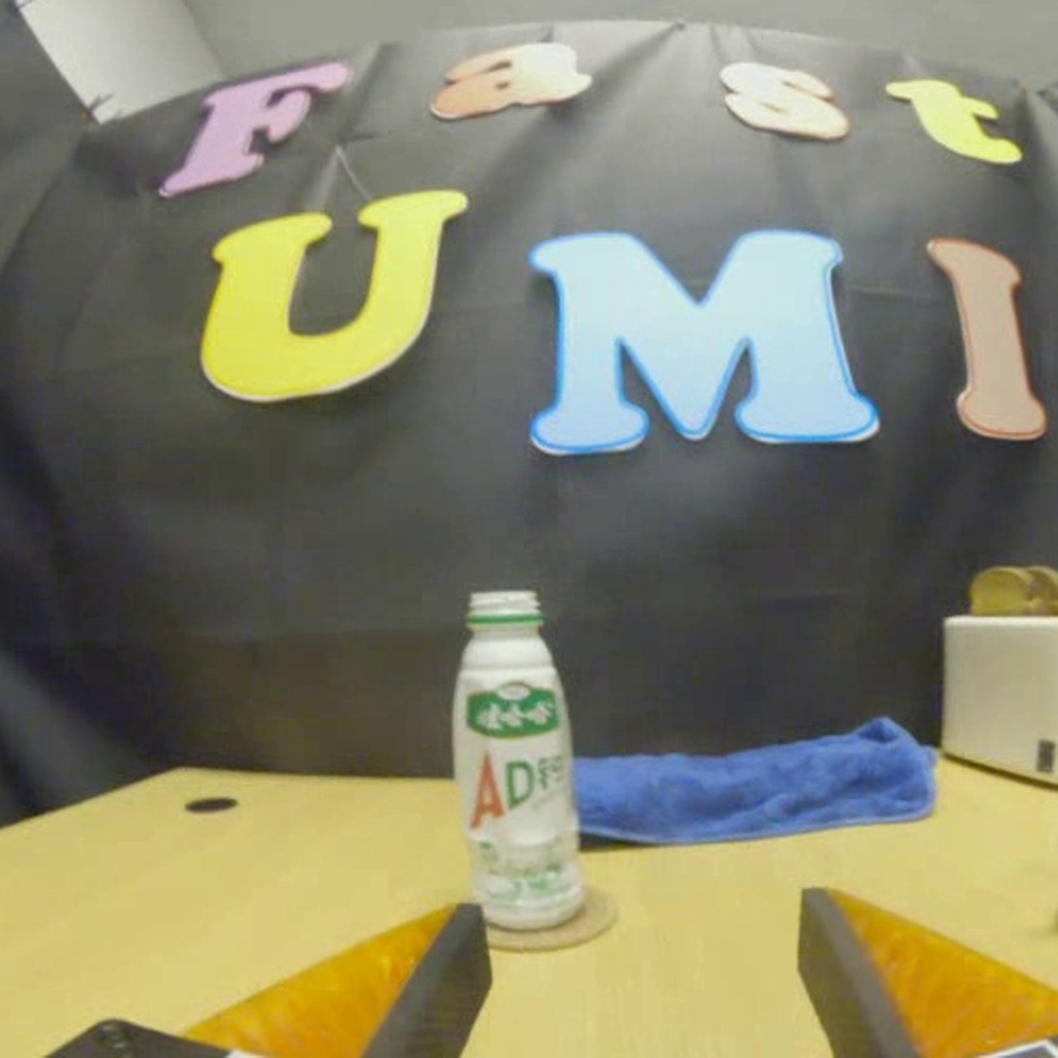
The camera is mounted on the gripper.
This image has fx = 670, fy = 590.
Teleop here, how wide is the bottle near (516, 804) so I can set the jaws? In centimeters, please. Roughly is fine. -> 6 cm
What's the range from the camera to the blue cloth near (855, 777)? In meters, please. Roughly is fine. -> 0.52 m
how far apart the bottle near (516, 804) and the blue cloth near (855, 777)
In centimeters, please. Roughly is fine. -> 32 cm
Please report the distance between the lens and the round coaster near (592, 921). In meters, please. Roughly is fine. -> 0.34 m
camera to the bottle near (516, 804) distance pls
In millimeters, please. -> 328 mm
